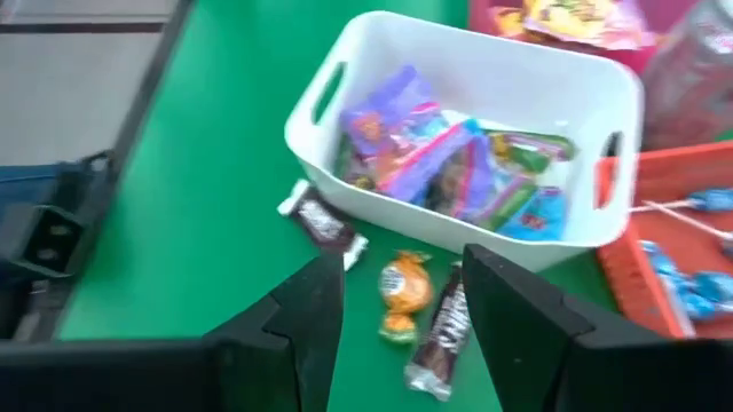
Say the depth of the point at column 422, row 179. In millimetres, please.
The point at column 422, row 179 sits about 242 millimeters away.
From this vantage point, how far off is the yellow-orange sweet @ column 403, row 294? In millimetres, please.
About 232 millimeters from the camera.
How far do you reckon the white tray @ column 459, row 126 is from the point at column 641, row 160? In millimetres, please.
118 millimeters or so.
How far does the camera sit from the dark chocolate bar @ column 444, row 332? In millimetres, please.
Estimated at 232 millimeters.
